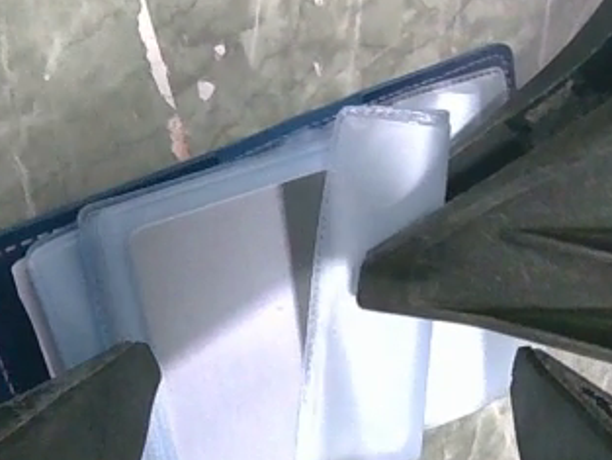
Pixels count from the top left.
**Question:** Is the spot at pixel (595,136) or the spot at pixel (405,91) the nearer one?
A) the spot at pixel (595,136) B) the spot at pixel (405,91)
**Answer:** A) the spot at pixel (595,136)

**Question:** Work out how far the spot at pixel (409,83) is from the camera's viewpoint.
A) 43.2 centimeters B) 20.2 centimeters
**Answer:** B) 20.2 centimeters

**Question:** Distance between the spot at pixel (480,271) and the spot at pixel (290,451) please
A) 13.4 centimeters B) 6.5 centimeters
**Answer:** B) 6.5 centimeters

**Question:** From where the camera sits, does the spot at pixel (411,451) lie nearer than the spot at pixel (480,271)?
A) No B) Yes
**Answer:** A) No

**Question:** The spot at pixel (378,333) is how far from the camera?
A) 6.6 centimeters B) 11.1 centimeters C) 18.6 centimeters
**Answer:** C) 18.6 centimeters

